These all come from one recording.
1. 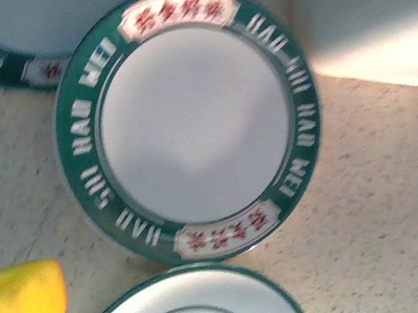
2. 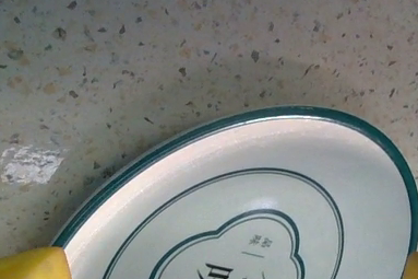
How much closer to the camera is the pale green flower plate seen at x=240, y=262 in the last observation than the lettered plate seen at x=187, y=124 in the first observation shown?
10.0 centimeters.
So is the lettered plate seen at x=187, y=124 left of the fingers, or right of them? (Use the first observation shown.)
Left.
